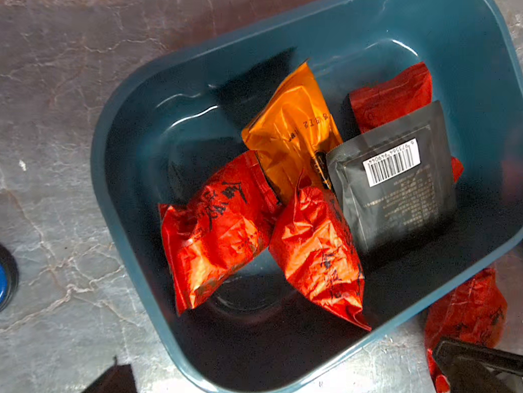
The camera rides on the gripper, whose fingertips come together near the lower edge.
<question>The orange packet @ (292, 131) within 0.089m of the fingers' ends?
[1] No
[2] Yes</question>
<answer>1</answer>
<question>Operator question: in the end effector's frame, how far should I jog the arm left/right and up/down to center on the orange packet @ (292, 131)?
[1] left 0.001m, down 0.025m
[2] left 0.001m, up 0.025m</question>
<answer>2</answer>
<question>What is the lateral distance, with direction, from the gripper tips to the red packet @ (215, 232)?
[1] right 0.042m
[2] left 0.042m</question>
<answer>2</answer>
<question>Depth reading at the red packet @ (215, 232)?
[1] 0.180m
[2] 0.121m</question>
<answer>1</answer>
